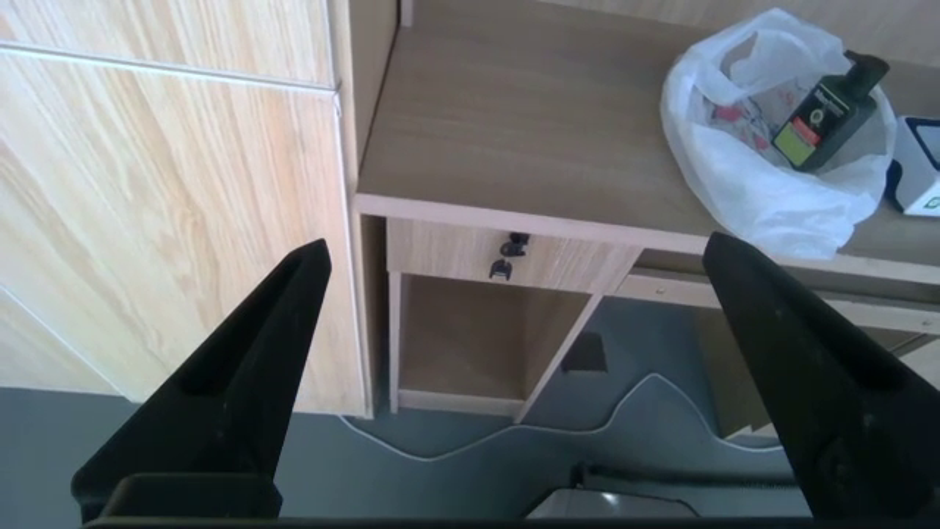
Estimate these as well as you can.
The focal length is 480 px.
the small black bottle near (837, 108) grasp width	7 cm
the small black bottle near (837, 108) depth from viewpoint	55 cm
